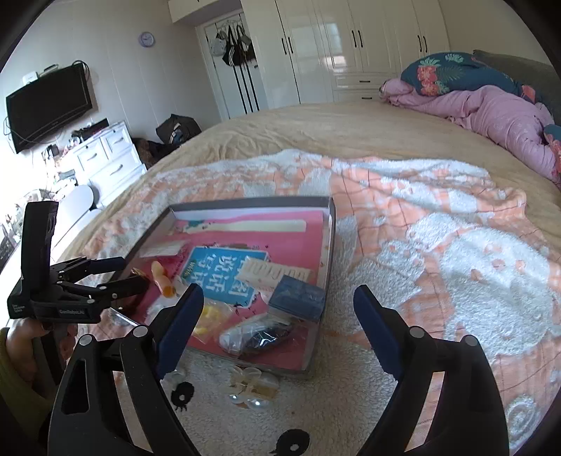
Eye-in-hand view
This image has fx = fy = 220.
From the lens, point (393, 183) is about 32 centimetres away.
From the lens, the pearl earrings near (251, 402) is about 13 centimetres away.
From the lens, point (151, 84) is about 163 centimetres away.
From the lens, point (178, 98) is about 210 centimetres away.
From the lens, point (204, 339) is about 18 centimetres away.
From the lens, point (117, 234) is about 42 centimetres away.
